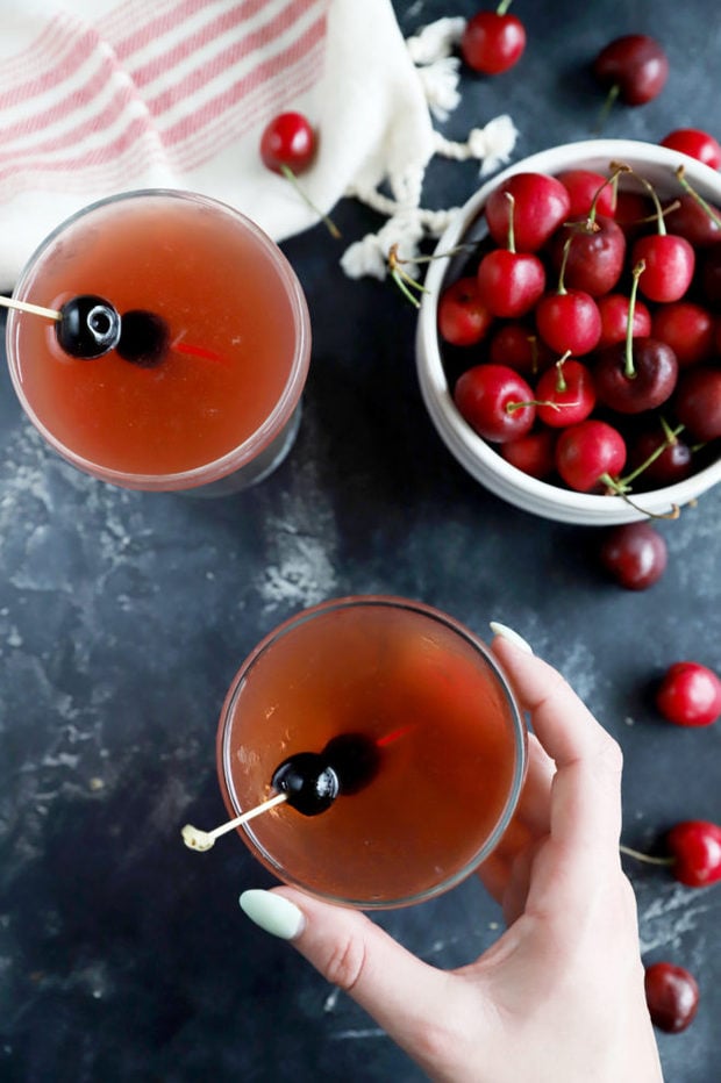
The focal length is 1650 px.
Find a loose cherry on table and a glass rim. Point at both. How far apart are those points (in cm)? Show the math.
Loose cherry on table: at (292, 153), depth ≈ 53.5 cm
Glass rim: at (372, 603), depth ≈ 46.5 cm
Offset across the image ≈ 14.6 cm
Depth offset = 53.5 - 46.5 = 7.0 cm
Distance = √(offset across the image² + depth offset²) = √(14.6² + 7.0²) = 16.2 cm
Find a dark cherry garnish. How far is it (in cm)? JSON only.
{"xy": [307, 782], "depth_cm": 43.0}
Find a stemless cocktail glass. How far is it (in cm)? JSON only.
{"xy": [406, 743], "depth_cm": 46.4}
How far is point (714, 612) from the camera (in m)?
0.556
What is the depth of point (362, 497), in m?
0.554
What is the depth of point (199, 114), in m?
0.543
